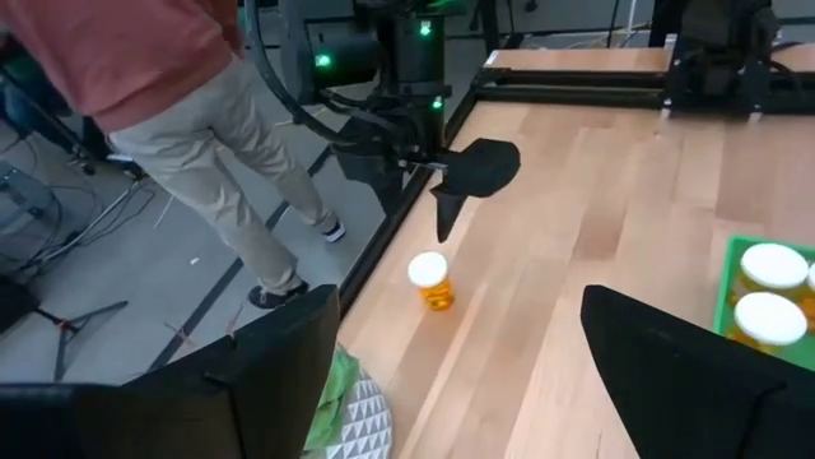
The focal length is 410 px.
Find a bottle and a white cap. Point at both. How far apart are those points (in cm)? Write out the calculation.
Bottle: at (428, 265), depth ≈ 47.2 cm
White cap: at (771, 319), depth ≈ 33.8 cm
Difference in the image plane ≈ 28.1 cm
Depth difference = 47.2 − 33.8 = 13.4 cm
Straight-line distance = √(difference in the image plane² + depth difference²) = √(28.1² + 13.4²) = 31.1 cm
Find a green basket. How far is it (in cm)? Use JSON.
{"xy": [745, 242], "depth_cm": 41.3}
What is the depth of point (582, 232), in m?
0.524
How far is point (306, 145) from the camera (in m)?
2.537
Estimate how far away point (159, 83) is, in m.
1.038
